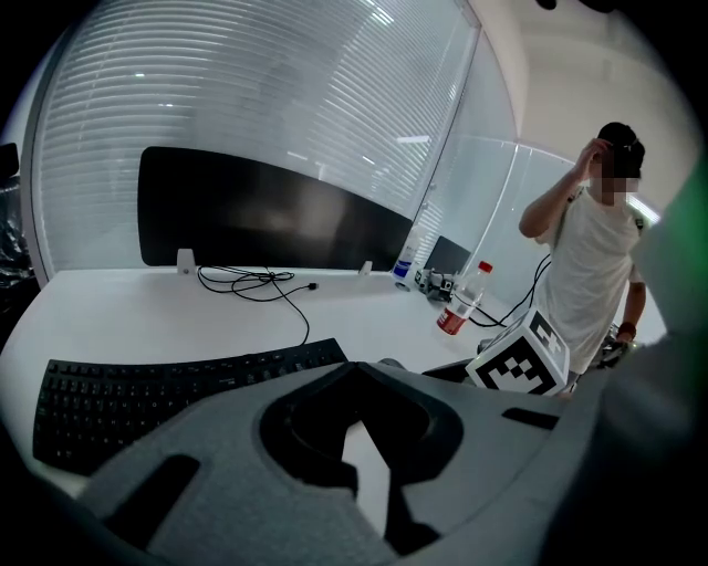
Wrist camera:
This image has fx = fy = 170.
1. Estimate the real-world distance between the spot at pixel (480,247) and the spot at pixel (412,395). I need it in centimetres. A rough figure will do. Tell me briefly.
Estimated: 194 cm.
2. More than 100 cm between the camera and the spot at pixel (415,207)? True or false?
false
3. Not the pixel distance, the real one: how far is the spot at pixel (443,196) from the spot at pixel (415,207), in centimetres? A rough figure will do. Answer in a sentence.
The distance is about 22 cm.
4. How far into the scene is the spot at pixel (412,395), counting from the camera, in centimetres? A rough figure will do. Tell me briefly.
Around 6 cm.
5. I'm wondering how far the spot at pixel (281,242) is from the spot at pixel (385,163). I need it in centimetres. A rough figure will do. Tell me briefly.
About 41 cm apart.
6. Which one is more distant from the lens: the spot at pixel (480,247) or the spot at pixel (281,242)? Answer in a sentence.
The spot at pixel (480,247) lies farther out.
